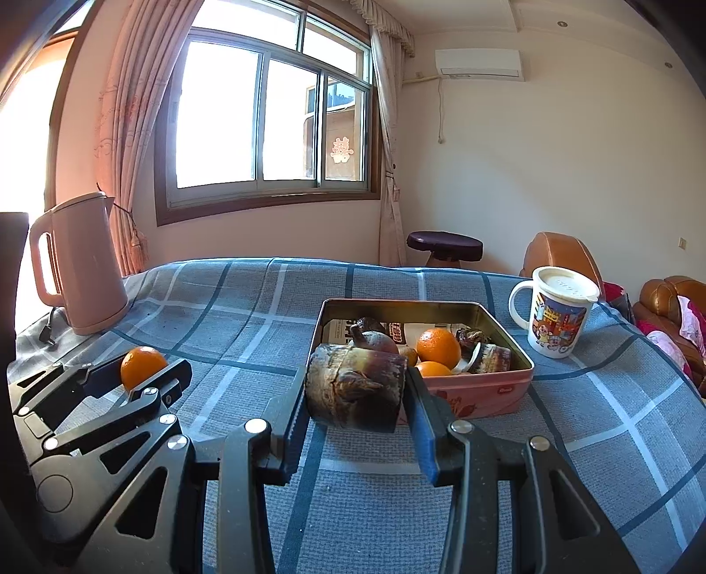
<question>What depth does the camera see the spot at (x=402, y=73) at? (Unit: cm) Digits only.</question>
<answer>190.7</answer>
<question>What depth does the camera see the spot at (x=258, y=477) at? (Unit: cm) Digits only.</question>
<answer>6.1</answer>
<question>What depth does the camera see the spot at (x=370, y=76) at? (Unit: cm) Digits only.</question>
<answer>177.8</answer>
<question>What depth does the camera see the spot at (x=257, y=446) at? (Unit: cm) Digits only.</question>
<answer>6.8</answer>
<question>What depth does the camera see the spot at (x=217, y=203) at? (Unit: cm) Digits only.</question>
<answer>115.1</answer>
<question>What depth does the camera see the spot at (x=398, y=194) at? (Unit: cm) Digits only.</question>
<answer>229.0</answer>
